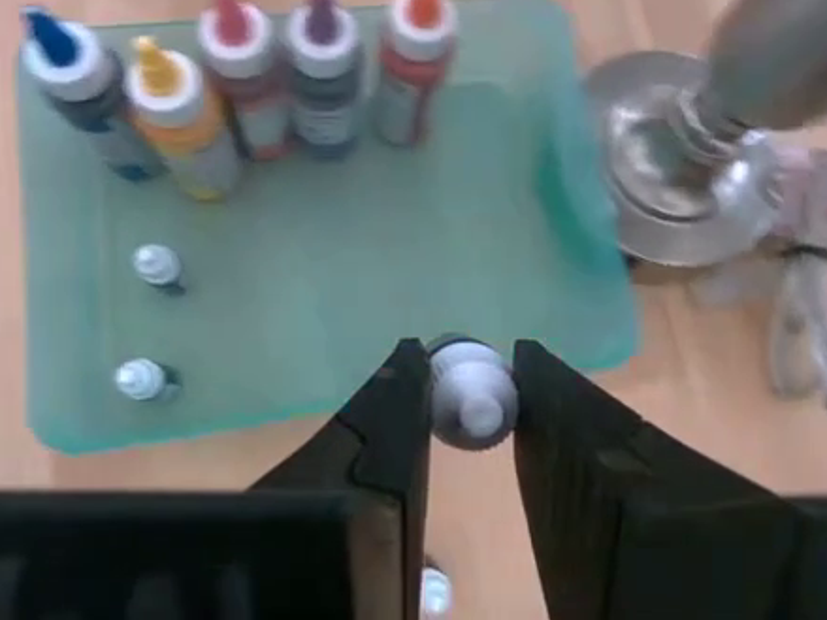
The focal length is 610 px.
**Question:** Camera-to-small bottle at <178, 108> range in cm?
**Answer:** 23.8

**Question:** would the small bottle at <178, 108> be more than 2 centimeters across
**Answer:** yep

